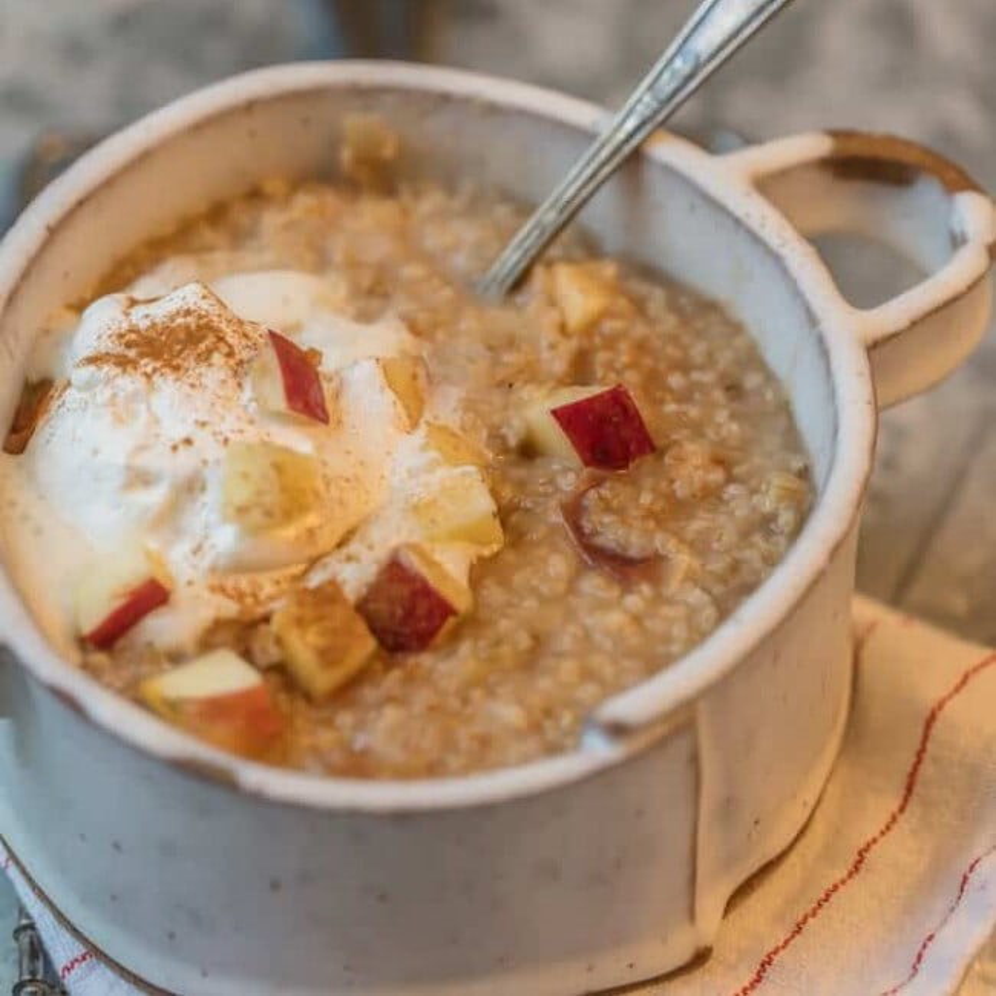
Q: Give me the range from the camera to the pot handle @ column 900, row 221.
A: 39.7 cm.
Q: Estimate the camera's range to the apple chunk with peel @ column 218, row 702.
A: 33.0 cm.
Q: Please report the distance between the lens and the point at column 241, row 739.
A: 33.0 cm.
Q: Please report the distance between the lens and the point at column 229, row 218.
A: 41.3 cm.
Q: Tell me how far it is between the apple chunk with peel @ column 218, row 702 and the pot handle @ column 900, row 221.
A: 13.4 cm.
